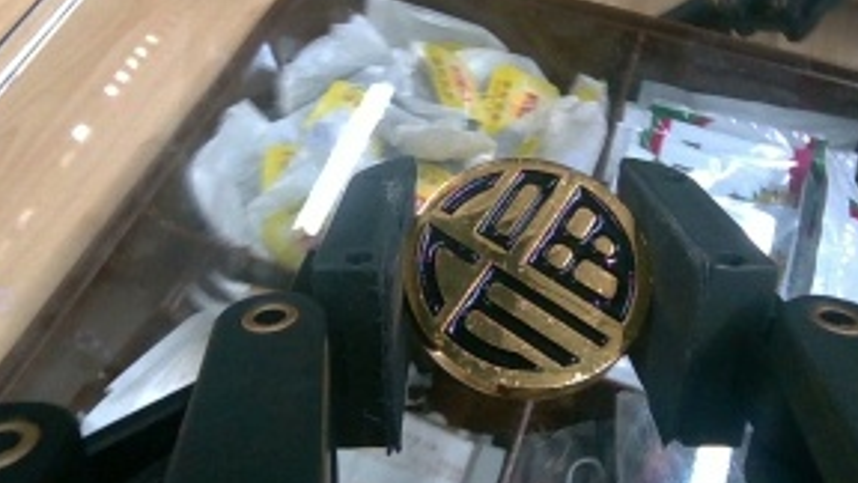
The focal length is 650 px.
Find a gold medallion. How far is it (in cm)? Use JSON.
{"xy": [546, 299], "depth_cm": 9.1}
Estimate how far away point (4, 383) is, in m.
0.16
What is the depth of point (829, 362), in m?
0.06
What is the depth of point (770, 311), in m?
0.08
